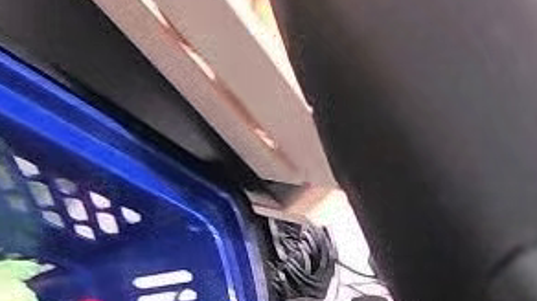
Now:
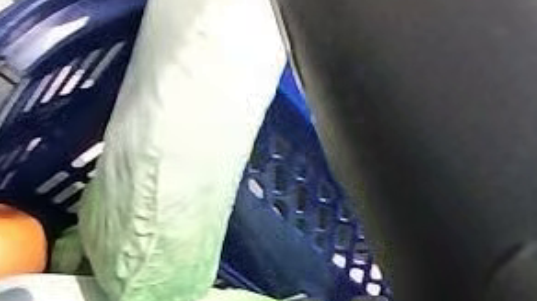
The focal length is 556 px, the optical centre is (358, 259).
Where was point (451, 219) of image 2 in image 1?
on the gripper
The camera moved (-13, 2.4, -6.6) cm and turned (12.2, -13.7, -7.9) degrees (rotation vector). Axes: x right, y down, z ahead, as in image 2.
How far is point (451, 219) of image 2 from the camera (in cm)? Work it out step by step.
In image 1: it moves with the camera, so can't triangulate
Depth ≈ 6.0 cm
